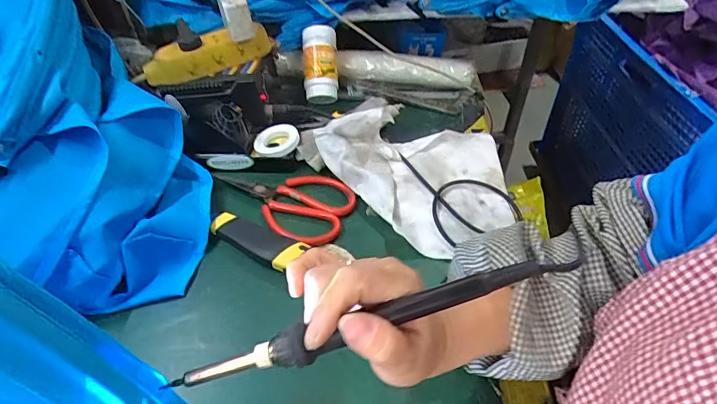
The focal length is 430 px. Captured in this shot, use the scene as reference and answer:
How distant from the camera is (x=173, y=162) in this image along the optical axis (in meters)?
0.533

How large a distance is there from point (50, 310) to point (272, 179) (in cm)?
37.0

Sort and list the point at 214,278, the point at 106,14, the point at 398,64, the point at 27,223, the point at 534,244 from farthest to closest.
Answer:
the point at 398,64 > the point at 106,14 > the point at 214,278 > the point at 27,223 > the point at 534,244

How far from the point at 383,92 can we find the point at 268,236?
1.092ft

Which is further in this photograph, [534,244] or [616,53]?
[616,53]

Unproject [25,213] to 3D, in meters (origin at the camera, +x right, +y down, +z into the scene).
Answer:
(-0.299, 0.010, 0.389)

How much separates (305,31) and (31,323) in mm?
564

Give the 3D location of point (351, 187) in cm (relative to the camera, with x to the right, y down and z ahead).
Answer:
(-0.9, -1.8, 54.0)

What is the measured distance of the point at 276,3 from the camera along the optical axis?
2.173 feet

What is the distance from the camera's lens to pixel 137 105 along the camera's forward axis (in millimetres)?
508

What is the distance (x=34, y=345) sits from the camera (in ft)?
0.679

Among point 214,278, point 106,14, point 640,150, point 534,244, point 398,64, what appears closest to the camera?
point 534,244

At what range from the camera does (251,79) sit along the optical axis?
570 mm

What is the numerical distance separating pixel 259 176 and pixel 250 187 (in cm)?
3.4

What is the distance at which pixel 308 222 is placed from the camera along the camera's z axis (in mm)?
522

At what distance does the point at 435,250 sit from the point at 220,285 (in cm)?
23.5

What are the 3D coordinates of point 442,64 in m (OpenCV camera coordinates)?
(0.132, -0.216, 0.681)

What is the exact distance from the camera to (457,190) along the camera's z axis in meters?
0.536

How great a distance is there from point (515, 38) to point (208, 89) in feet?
2.822

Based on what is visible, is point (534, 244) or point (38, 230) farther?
point (38, 230)

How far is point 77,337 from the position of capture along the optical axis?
225mm

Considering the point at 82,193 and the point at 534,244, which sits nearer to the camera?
the point at 534,244

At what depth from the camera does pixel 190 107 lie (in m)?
0.571
